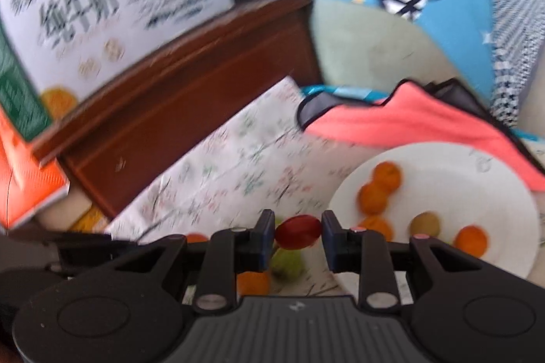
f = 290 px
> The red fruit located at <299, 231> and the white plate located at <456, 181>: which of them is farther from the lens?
The white plate is deeper.
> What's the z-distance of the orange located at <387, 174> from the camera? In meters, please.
I'd estimate 0.274 m.
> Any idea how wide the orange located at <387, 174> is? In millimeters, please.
I'd say 32 mm.
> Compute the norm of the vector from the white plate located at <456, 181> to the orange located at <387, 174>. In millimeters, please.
Looks like 78 mm.
